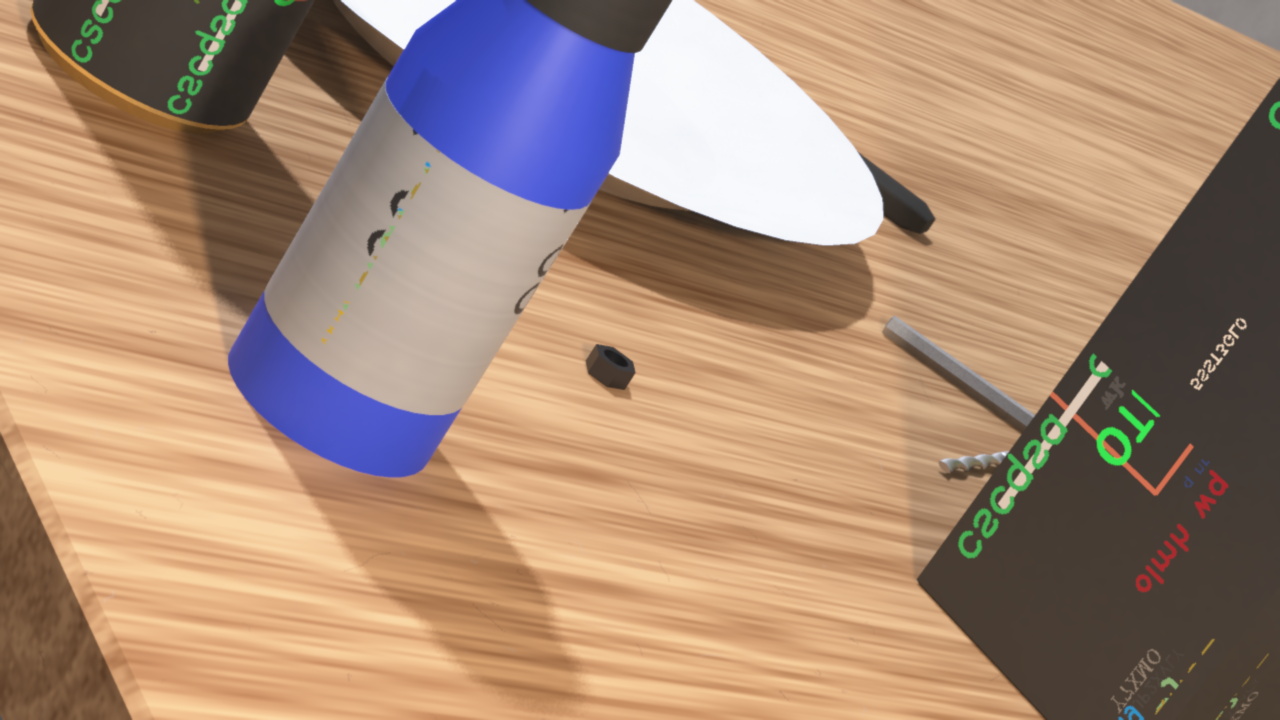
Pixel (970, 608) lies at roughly 568 millimetres from the camera.
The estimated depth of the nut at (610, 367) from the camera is 574 millimetres.
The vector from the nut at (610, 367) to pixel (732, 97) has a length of 232 millimetres.
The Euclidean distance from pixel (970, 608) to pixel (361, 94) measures 202 millimetres.
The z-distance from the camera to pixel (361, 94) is 648 millimetres.
